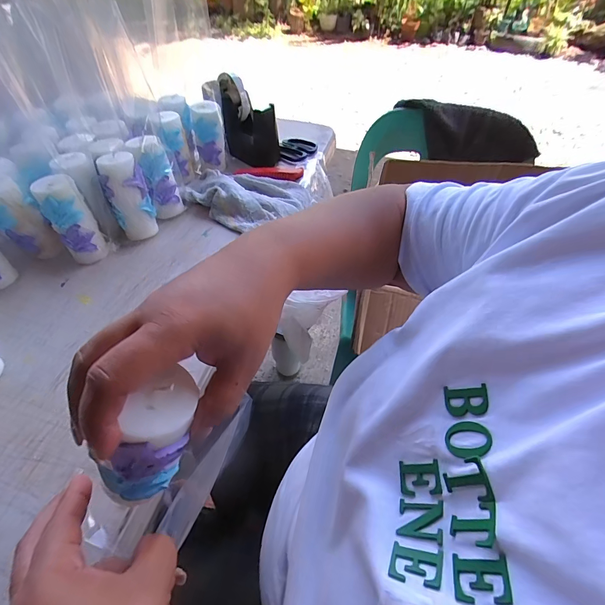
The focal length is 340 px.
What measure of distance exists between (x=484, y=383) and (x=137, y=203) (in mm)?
475

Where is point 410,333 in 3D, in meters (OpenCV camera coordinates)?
(0.076, 0.022, 0.243)

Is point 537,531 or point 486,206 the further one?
point 486,206

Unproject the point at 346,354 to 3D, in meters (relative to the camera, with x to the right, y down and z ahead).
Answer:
(0.102, 0.118, 0.791)

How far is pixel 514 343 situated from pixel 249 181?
511 mm

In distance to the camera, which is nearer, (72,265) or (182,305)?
(182,305)

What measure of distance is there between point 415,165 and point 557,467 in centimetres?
64.1

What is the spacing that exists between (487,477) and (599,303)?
0.10 m

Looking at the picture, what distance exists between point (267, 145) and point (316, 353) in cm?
77.7

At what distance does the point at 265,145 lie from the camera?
658 mm

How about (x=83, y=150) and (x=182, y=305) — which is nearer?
(x=182, y=305)

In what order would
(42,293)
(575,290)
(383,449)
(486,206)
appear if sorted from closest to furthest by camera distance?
(575,290)
(383,449)
(486,206)
(42,293)

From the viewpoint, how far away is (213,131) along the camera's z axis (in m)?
0.57

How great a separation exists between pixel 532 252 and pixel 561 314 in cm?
4.3

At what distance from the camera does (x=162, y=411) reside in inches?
7.08

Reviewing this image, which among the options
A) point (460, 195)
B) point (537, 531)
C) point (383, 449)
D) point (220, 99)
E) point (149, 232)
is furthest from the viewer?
point (220, 99)

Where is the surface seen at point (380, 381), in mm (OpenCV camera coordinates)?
(54, 55, 238)

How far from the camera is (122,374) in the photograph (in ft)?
0.49

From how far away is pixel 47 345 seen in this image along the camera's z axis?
396 mm

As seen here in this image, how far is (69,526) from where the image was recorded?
18.8 centimetres

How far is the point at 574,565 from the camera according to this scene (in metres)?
0.12

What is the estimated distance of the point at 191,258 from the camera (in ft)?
1.62

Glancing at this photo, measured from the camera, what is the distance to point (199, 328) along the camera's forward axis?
6.53 inches
